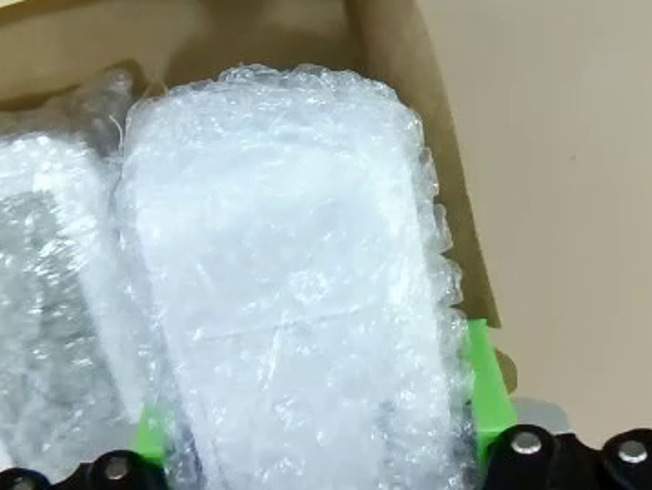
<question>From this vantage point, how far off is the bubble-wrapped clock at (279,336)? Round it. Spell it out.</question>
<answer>twelve centimetres</answer>
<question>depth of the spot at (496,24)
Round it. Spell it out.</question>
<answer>twenty-one centimetres</answer>
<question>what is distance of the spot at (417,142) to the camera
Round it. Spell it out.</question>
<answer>thirteen centimetres</answer>
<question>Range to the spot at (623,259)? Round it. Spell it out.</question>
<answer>twenty-four centimetres</answer>
